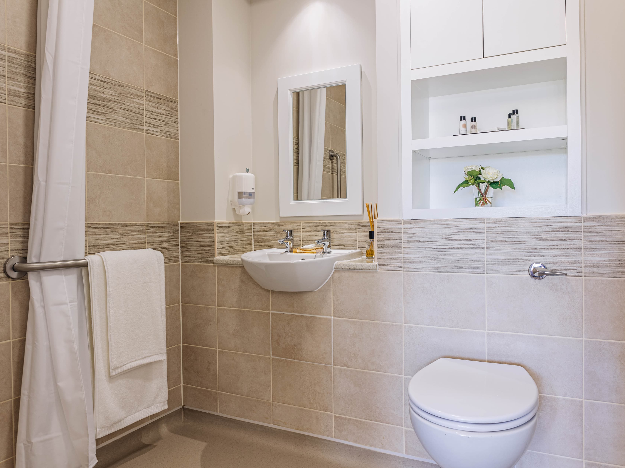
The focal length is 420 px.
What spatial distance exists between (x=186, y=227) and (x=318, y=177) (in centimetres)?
75

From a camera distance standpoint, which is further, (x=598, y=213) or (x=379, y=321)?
(x=379, y=321)

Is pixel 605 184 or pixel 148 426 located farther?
pixel 148 426

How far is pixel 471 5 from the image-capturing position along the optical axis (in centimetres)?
163

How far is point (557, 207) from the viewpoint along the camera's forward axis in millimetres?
1519

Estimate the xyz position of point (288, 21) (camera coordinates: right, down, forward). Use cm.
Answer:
(-13, -117, 232)

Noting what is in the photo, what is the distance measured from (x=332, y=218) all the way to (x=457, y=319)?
2.76ft

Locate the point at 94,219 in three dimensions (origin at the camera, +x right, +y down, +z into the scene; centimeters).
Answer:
(-94, -6, 183)

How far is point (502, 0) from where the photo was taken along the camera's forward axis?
1.58 metres

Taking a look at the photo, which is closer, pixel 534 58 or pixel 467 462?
pixel 467 462

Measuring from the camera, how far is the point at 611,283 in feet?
4.76

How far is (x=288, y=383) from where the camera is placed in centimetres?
198

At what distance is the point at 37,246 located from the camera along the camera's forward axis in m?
1.50

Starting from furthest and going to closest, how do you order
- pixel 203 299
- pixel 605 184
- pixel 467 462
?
pixel 203 299, pixel 605 184, pixel 467 462

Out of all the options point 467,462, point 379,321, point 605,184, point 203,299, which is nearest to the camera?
point 467,462

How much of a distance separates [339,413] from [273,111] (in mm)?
1606

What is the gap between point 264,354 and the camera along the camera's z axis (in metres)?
2.04

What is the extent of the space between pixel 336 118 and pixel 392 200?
2.12ft

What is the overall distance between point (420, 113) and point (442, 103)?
0.45ft

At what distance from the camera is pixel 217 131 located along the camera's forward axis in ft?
7.18

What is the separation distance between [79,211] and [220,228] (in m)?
0.74

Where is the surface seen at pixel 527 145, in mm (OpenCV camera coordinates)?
(835, -345, 1642)

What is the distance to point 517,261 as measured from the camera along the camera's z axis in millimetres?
1577
